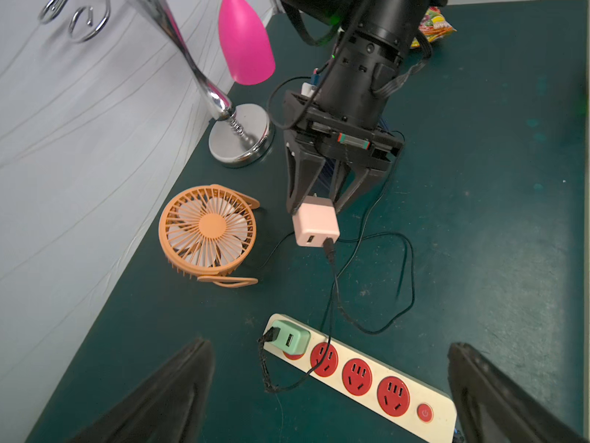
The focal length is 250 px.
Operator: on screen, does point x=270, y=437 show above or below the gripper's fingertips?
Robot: Below
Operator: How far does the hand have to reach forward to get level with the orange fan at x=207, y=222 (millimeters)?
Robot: 251 millimeters
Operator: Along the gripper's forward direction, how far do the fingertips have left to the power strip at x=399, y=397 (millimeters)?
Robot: 101 millimeters
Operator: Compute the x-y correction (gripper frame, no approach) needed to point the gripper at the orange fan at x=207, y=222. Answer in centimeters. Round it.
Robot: Left: 18 centimeters and down: 8 centimeters
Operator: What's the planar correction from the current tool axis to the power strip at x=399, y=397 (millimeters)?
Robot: Right: 78 millimeters and down: 213 millimeters
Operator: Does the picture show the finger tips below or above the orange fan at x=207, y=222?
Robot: Below
